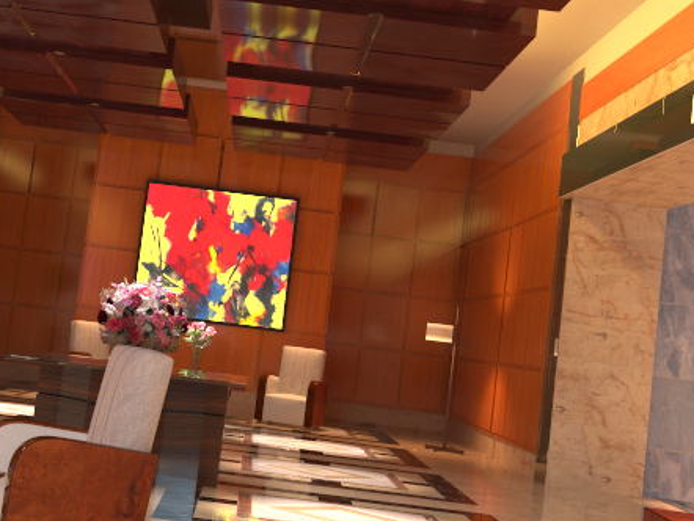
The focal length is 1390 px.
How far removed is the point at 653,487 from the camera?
44.4 ft

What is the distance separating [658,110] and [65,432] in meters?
6.00

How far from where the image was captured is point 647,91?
11184 mm

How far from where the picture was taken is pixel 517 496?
11.9 meters

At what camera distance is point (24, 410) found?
1436 centimetres

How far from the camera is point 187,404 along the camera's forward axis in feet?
31.3

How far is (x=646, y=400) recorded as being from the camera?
13.4m

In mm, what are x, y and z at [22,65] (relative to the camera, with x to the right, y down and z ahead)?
(-3016, -1815, 12710)

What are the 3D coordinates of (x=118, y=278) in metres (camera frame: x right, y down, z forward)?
(-2.94, 0.23, 17.84)

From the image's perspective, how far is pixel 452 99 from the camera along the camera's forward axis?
12266mm

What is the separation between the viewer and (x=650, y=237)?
13.5 meters

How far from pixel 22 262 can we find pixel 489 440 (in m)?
7.45

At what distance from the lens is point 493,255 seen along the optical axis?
17.4m

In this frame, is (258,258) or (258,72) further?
(258,258)

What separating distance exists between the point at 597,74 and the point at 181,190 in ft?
22.0

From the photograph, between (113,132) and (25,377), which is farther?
(25,377)

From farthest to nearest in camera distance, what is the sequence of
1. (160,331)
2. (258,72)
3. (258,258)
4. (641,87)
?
(258,258), (258,72), (641,87), (160,331)

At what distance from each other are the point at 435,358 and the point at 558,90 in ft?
21.2

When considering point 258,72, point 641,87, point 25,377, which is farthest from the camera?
point 25,377

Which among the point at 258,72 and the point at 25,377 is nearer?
the point at 258,72

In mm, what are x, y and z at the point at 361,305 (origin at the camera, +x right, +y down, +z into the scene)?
(207, 637, 20223)

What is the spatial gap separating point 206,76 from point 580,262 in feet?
19.3

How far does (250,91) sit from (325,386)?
548cm
